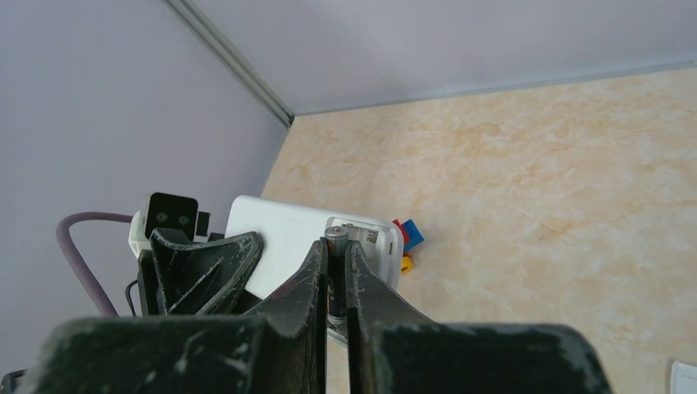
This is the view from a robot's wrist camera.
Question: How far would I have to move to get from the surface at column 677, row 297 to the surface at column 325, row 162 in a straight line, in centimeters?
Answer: ~56.2 centimeters

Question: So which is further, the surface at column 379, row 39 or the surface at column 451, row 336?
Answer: the surface at column 379, row 39

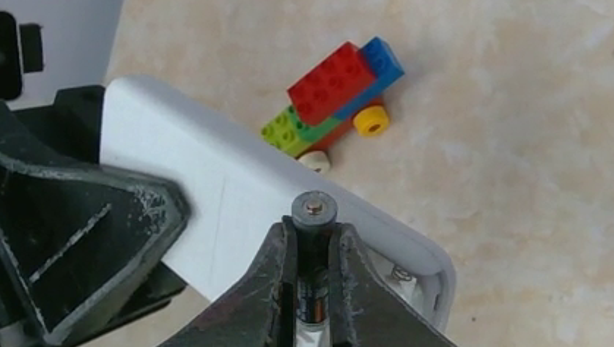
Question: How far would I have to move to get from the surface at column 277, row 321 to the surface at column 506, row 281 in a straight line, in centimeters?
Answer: ~38.2 centimeters

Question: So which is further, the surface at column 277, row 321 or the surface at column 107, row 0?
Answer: the surface at column 107, row 0

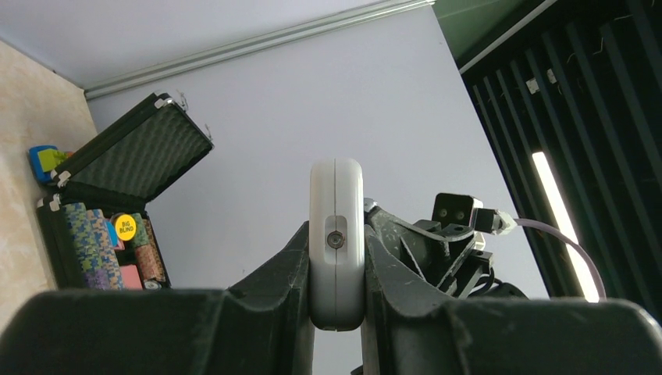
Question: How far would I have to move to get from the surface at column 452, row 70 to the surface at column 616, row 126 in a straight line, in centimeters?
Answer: ~137.8 centimeters

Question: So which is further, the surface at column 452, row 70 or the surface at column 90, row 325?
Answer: the surface at column 452, row 70

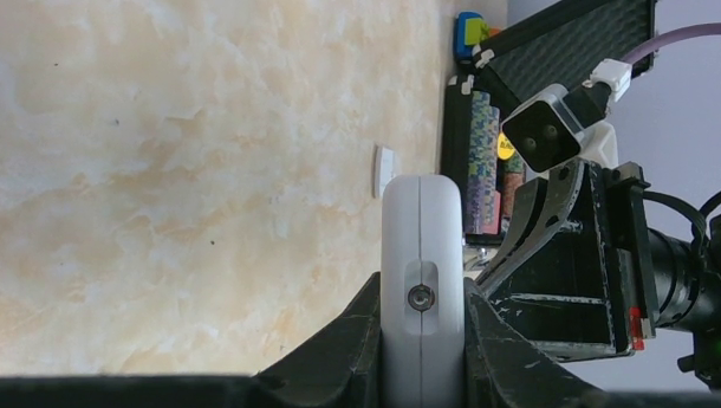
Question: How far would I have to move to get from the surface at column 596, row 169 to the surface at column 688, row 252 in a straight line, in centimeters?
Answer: ~8.1 centimeters

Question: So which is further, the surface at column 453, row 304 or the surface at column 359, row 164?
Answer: the surface at column 359, row 164

